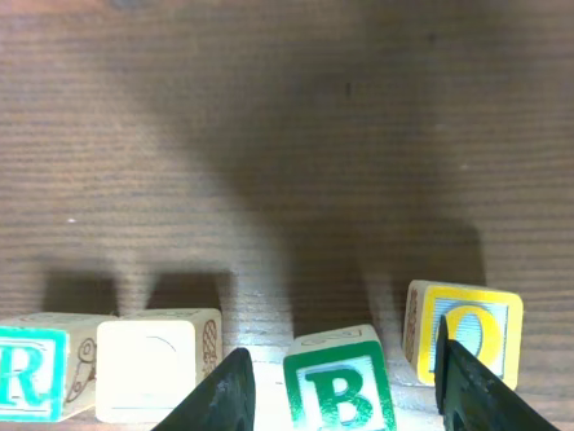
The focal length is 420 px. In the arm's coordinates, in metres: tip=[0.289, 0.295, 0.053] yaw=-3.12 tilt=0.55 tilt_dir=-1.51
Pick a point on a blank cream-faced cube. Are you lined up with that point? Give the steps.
Blank cream-faced cube: at (155, 368)
Where the gripper would land: (340, 361)
Gap right in the image ≈ -0.055 m
Gap up in the image ≈ -0.003 m
Image right, in the arm's axes = (cos(yaw), sin(yaw)) = (cos(-3.12), sin(-3.12)) = (-1.000, -0.022)
Image up, in the arm's axes = (-sin(yaw), cos(yaw)) = (0.022, -1.000)
Move = gap right × image right + gap up × image up = -0.055 × (-1.000, -0.022) + (-0.003) × (0.022, -1.000) = (0.055, 0.004) m
Target = tip + move = (0.289, 0.295) + (0.055, 0.004) = (0.344, 0.299) m
Distance to move = √(0.055² + 0.004²) = 0.055 m
Lined up (within 0.02 m)? 0.055 ≥ 0.02, so no
